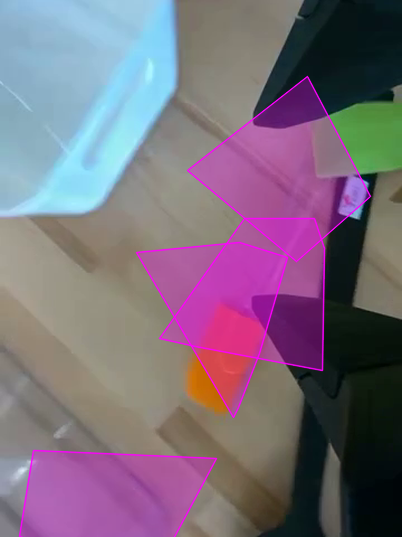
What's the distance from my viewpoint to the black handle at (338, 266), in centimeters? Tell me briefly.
21.2 cm or so.

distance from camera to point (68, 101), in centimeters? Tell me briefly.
Somewhere near 22.3 cm.

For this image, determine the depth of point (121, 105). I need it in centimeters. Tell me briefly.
Around 16.4 cm.

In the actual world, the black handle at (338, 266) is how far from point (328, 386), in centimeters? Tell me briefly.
Straight line: 16.1 cm.

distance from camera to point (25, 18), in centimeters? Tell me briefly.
It's 21.9 cm away.

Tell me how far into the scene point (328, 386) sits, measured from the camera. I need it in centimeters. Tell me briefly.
Maybe 6.4 cm.

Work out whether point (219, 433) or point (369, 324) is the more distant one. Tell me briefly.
I think point (219, 433).

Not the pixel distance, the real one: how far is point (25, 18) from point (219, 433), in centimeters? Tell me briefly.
My estimate is 28.8 cm.

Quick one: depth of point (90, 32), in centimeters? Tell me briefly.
Estimated at 21.5 cm.

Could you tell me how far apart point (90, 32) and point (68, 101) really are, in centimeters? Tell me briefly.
The distance is about 4.5 cm.

